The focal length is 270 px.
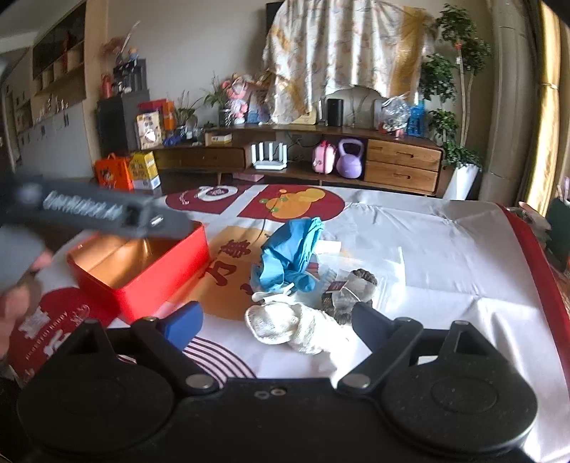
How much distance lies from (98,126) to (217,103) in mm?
1454

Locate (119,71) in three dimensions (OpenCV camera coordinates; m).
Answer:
(-1.578, -1.698, 1.864)

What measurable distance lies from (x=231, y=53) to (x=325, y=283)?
215.3 cm

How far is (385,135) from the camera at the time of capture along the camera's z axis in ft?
5.20

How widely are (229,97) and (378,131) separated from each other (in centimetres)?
116.6

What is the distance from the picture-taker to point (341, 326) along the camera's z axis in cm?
27.7

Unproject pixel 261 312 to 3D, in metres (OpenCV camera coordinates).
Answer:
(-0.017, 0.069, 0.257)

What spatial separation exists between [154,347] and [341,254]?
32.9 centimetres

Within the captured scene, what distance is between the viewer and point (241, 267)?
405 mm

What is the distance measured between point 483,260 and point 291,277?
1.254 ft

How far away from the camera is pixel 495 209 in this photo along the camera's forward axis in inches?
18.28

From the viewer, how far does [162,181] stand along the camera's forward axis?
2213 millimetres

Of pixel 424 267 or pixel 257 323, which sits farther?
pixel 424 267

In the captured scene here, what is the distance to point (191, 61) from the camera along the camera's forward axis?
1.83m

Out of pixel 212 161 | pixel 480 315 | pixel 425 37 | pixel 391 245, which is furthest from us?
pixel 212 161

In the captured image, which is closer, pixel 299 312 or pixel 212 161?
pixel 299 312

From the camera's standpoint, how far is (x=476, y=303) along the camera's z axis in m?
0.30

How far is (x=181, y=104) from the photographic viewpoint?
208.1cm

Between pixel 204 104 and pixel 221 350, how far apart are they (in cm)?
227.1

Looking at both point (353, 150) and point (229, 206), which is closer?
point (229, 206)

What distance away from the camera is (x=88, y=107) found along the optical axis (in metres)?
1.99

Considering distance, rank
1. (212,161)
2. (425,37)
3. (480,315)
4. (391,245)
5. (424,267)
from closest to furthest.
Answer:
(480,315)
(424,267)
(391,245)
(425,37)
(212,161)

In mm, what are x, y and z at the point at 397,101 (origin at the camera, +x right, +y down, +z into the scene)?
(778, -933, 1454)
